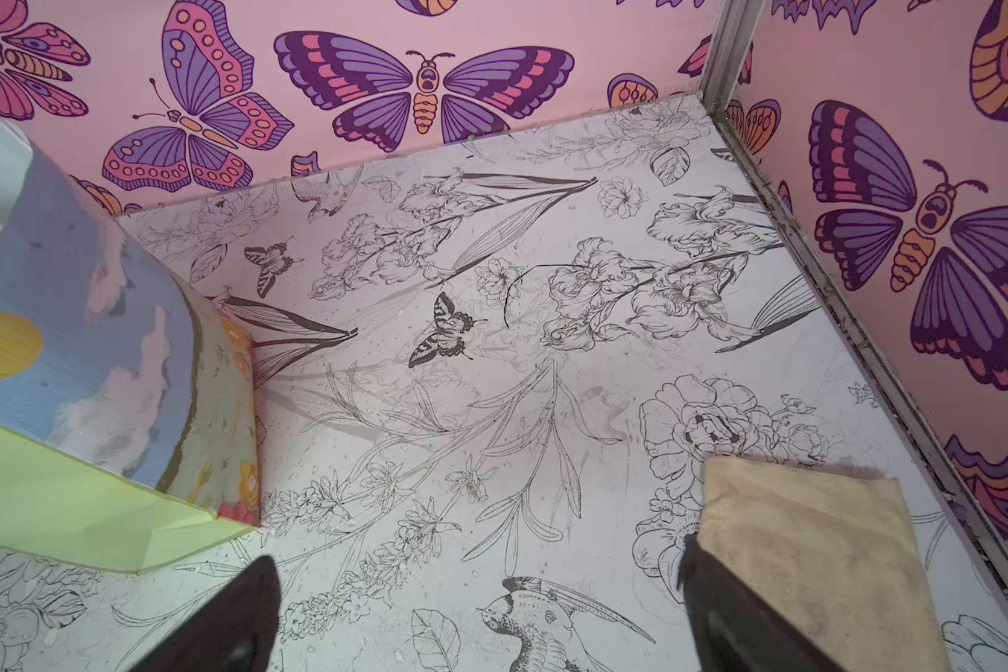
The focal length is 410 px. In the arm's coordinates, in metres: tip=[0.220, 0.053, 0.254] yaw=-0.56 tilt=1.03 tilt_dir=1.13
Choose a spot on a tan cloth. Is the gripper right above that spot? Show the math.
Tan cloth: at (809, 534)
Where the gripper would land: (544, 609)
Error right in the image ~ 0.187 m
Error up in the image ~ 0.043 m
Image right, in the arm's axes = (cos(yaw), sin(yaw)) = (cos(-0.56), sin(-0.56)) = (0.847, -0.531)
Image up, in the arm's axes = (-sin(yaw), cos(yaw)) = (0.531, 0.847)
Move = error right * image right + error up * image up = 0.187 * (0.847, -0.531) + 0.043 * (0.531, 0.847) = (0.181, -0.063) m
Goal = tip + move = (0.220, 0.053) + (0.181, -0.063) = (0.401, -0.010) m
Length of the move = sqrt(0.181**2 + (-0.063)**2) = 0.192 m
Lined up (within 0.02 m)? 0.192 >= 0.02, so no
